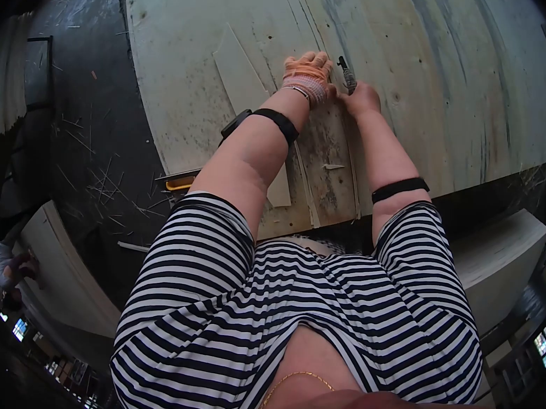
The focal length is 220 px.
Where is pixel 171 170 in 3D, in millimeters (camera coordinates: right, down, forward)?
(-275, -95, 534)

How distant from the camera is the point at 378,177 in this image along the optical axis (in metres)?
0.303

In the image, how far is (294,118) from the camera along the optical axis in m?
0.314

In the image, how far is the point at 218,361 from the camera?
0.125 metres

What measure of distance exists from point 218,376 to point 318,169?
46.7 cm

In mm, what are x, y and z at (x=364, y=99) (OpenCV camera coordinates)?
(175, -206, 356)

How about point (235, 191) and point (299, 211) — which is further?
point (299, 211)

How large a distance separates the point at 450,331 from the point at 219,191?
282 millimetres

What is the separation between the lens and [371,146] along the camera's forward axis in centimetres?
32.8

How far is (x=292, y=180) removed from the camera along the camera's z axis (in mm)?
522

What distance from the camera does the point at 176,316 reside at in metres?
0.133

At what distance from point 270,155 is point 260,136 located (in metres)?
0.029

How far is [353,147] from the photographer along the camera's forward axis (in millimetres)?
484

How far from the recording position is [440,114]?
416mm

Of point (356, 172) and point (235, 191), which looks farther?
point (356, 172)

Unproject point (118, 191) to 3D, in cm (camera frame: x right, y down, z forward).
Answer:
(-116.2, -10.7, 132.3)

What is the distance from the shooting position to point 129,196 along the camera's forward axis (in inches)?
52.61

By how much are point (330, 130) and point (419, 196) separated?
0.276 meters

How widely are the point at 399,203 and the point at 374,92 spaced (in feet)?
0.835

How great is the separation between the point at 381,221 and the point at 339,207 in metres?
0.240
